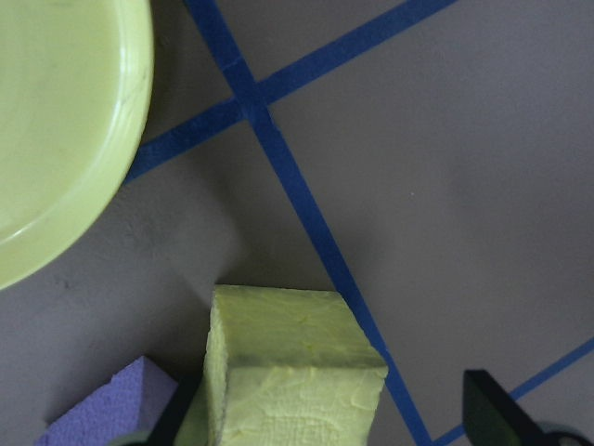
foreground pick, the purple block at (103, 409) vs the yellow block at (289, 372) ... The yellow block.
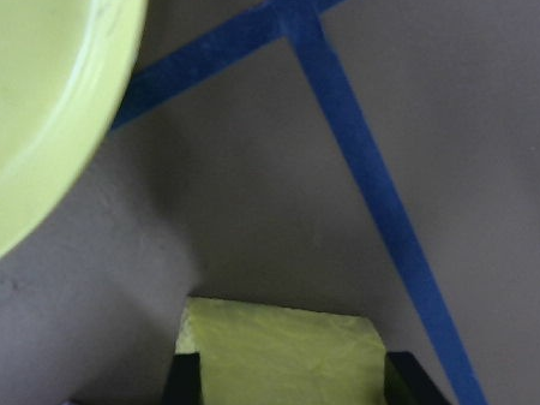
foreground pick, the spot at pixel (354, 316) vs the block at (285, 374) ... The block at (285, 374).
